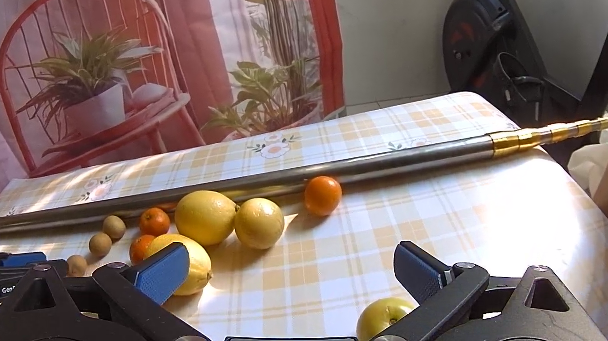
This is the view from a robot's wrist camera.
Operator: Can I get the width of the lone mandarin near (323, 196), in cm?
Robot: About 3.7 cm across.
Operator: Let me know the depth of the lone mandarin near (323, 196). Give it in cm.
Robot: The lone mandarin near (323, 196) sits about 32.0 cm away.
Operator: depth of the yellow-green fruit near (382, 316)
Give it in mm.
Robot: The yellow-green fruit near (382, 316) sits about 192 mm away.
